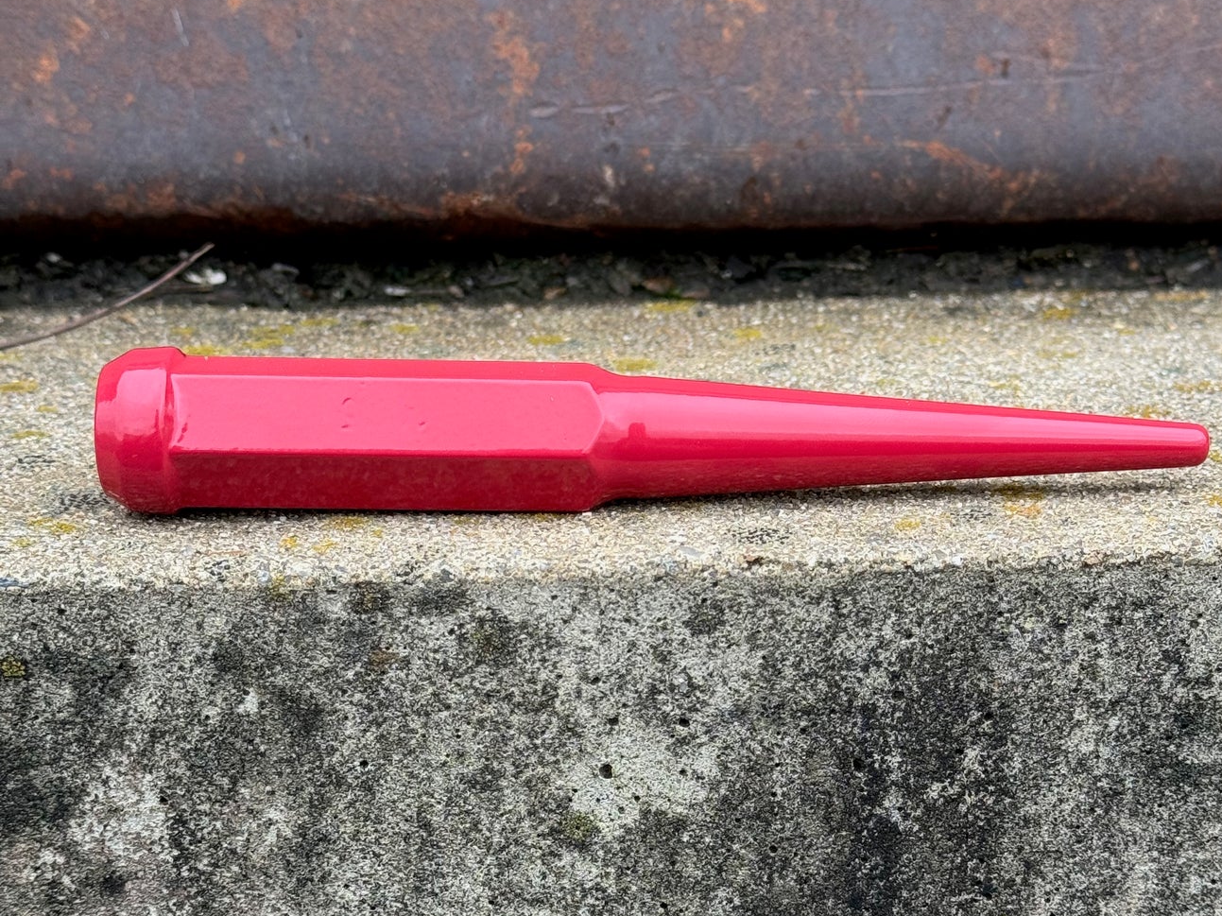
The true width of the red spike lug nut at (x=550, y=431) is 2.1cm.
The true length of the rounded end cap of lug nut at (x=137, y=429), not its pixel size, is 2.4cm.
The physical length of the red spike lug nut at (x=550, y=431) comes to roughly 17.1cm.
